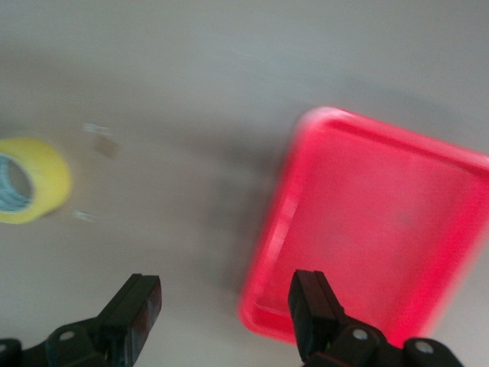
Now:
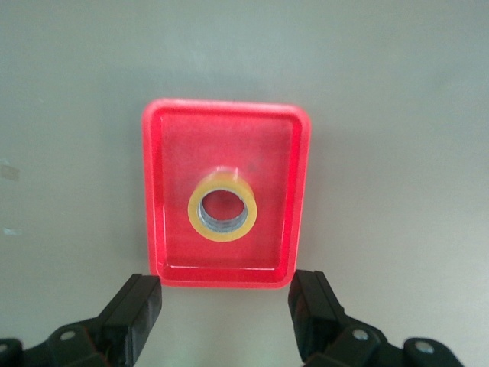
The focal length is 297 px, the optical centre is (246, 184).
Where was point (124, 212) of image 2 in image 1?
[228, 229]
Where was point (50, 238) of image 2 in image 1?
[127, 237]
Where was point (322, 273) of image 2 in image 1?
on the gripper
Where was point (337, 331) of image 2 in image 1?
on the gripper
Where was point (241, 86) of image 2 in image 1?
[431, 117]
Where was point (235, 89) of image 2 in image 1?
[422, 119]
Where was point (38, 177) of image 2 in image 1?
[139, 160]
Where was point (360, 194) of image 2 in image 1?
out of view
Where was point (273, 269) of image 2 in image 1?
hidden
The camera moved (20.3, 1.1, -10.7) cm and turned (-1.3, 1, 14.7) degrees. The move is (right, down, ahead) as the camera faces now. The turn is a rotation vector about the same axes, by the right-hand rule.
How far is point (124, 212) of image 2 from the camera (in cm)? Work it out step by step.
Match in image 1: (228, 229)
Lens distortion: small
Corrected for the turn = (228, 229) rotated by (1.3, -1, -14.7) degrees = (234, 226)
Shift in x = 234 - 124 = 110 px
Pixels from centre = 234 - 246 = -12 px
Depth = (focal length * move right - pixels from centre * move ahead) / shift = (297 * 20.3 - (-12) * (-10.7)) / 110 = (6029.1 - 128.4) / 110 = 5900.7 / 110 = 53.6 cm
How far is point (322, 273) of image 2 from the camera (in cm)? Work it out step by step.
Match in image 1: it moves with the camera, so can't triangulate
Estimated depth ~ 19.8 cm
